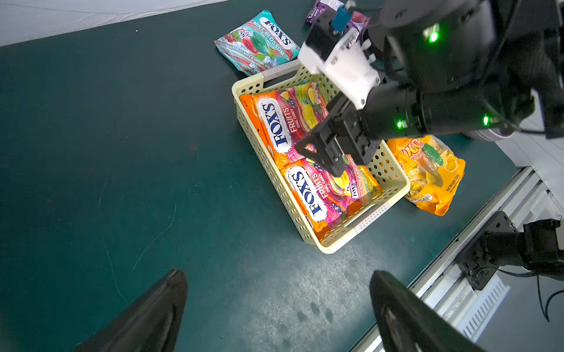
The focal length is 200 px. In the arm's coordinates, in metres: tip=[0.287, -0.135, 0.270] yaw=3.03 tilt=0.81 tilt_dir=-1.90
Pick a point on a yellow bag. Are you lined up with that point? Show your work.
Yellow bag: at (433, 169)
Spot straight below the gripper: (244, 251)
Offset right in the picture: about 0.372 m
Offset up in the picture: about 0.146 m
Picture right, in the arm's axes = (cos(yaw), sin(yaw)) = (cos(3.03), sin(3.03)) = (-0.994, 0.111)
Picture up, in the arm's axes = (-sin(yaw), cos(yaw)) = (-0.111, -0.994)
Move = offset right * picture right + offset up * picture up = 0.372 * (-0.994, 0.111) + 0.146 * (-0.111, -0.994) = (-0.386, -0.104) m
Target = tip + move = (0.287, -0.135) + (-0.386, -0.104) = (-0.099, -0.239) m
Length of the move = sqrt((-0.386)^2 + (-0.104)^2) = 0.400 m
Lined up (within 0.02 m)? 0.400 >= 0.02, so no
